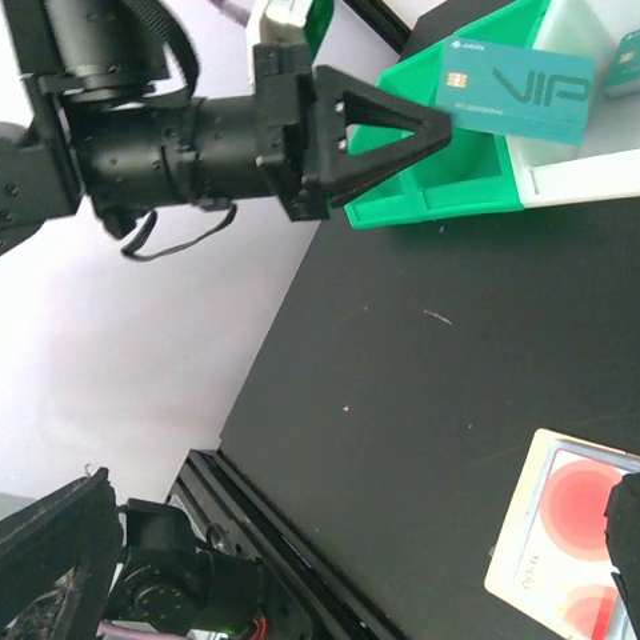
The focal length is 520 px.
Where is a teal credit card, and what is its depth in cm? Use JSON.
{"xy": [514, 91], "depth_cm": 29.2}
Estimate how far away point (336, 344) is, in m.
0.58
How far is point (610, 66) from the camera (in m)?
0.42
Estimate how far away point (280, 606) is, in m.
0.44
